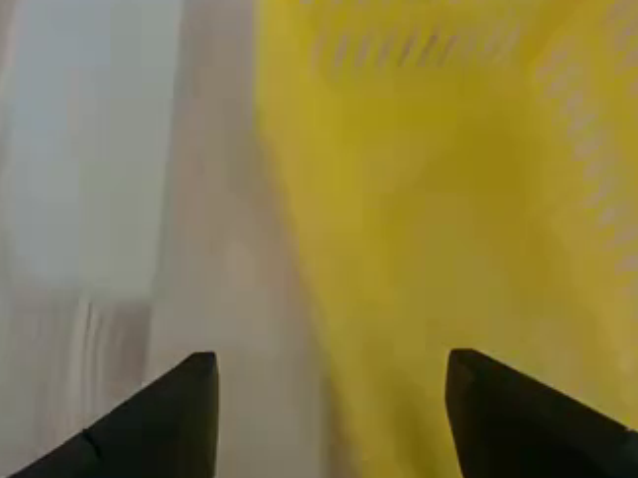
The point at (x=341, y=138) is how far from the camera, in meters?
0.183 m.
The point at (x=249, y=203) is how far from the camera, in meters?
0.168 m.
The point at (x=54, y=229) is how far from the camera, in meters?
0.149 m.
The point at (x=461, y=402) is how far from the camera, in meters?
0.099 m.
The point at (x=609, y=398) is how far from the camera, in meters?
0.178 m.
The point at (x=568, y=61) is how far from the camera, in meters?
0.199 m.
